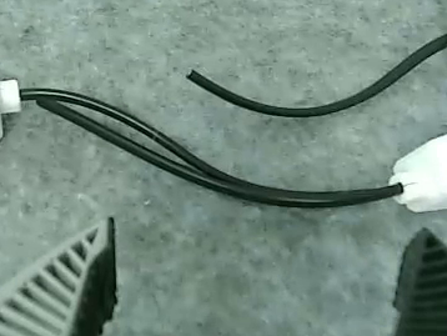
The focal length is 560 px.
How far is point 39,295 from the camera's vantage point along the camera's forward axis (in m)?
0.097

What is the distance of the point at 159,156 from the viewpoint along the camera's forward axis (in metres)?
0.193

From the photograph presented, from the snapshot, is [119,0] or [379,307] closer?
[379,307]

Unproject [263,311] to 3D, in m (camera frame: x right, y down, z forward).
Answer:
(0.012, 0.045, 0.182)

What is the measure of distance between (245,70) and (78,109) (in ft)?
0.214

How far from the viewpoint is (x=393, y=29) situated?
23.5cm

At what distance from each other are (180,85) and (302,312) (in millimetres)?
90

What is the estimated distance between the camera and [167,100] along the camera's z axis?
0.676 feet

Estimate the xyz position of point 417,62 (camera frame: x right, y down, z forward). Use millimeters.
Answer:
(74, -40, 222)

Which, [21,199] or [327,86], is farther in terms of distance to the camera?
[327,86]

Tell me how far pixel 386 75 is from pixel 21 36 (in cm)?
14.0

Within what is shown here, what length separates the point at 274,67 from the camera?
0.219 meters

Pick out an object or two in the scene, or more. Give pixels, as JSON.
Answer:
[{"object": "cords", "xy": [153, 158]}]

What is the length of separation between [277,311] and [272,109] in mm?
70

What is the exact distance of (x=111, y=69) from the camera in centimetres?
20.7

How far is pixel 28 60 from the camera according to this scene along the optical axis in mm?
203

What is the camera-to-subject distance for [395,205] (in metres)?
0.204

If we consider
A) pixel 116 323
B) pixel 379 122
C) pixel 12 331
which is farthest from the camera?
pixel 379 122
